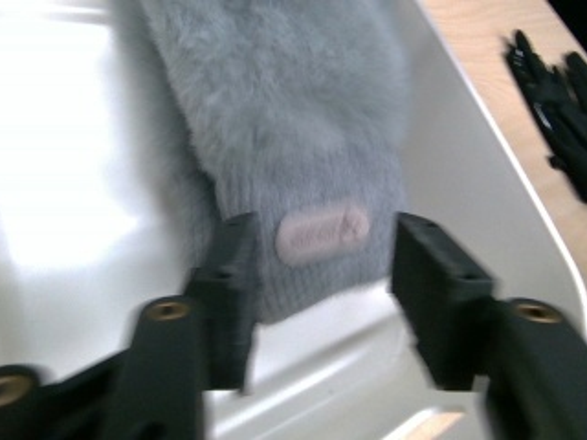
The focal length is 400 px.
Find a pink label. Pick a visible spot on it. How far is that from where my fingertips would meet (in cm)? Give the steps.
Where the fingertips would meet: at (325, 246), depth ≈ 11.4 cm
Pink label: at (321, 231), depth ≈ 14.6 cm
Forward = object depth - fingertip depth = 14.6 - 11.4 = 3.2 cm
Right of the fingertips ≈ 0.1 cm
Down from the fingertips ≈ -0.3 cm
Distance = √(forward² + right² + down²) = √(3.2² + 0.1² + (-0.3)²) = 3.2 cm
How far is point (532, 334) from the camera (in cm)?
6.1
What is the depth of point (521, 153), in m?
0.371
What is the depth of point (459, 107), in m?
0.185
